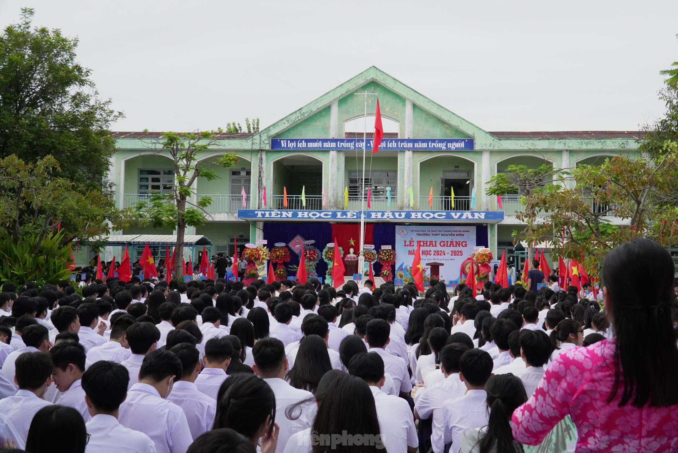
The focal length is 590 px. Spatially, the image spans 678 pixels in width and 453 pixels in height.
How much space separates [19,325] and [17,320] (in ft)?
1.18

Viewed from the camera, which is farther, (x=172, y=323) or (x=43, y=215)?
(x=43, y=215)

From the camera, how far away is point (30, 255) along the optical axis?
12.0 metres

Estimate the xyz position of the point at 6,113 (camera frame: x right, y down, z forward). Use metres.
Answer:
(-9.64, -3.28, 17.22)

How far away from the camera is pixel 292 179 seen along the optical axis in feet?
90.4

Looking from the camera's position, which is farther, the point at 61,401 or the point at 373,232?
the point at 373,232

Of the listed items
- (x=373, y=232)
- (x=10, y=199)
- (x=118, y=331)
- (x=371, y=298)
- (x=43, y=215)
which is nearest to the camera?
(x=118, y=331)

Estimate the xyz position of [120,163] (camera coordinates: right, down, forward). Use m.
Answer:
(-9.00, -2.61, 24.45)

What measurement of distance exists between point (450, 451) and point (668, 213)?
10.5 meters

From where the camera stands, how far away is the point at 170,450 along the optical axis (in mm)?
3256

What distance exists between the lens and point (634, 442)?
70.4 inches

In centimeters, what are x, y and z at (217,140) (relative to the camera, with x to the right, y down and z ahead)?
(-484, -344, 2372)

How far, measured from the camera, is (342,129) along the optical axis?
2356 centimetres

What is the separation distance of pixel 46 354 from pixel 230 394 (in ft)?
5.18

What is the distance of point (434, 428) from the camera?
13.2 ft

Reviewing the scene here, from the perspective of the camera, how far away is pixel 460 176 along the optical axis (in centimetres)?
2497

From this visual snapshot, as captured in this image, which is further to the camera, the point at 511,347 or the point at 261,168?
the point at 261,168

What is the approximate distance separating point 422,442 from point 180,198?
1276 centimetres

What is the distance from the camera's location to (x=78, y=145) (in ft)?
60.1

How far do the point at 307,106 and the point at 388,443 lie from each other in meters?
21.1

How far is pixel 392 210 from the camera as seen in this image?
23.0 metres

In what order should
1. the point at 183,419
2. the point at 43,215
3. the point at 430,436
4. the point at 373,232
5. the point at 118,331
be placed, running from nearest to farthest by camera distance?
the point at 183,419, the point at 430,436, the point at 118,331, the point at 43,215, the point at 373,232

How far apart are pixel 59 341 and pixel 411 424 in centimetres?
300
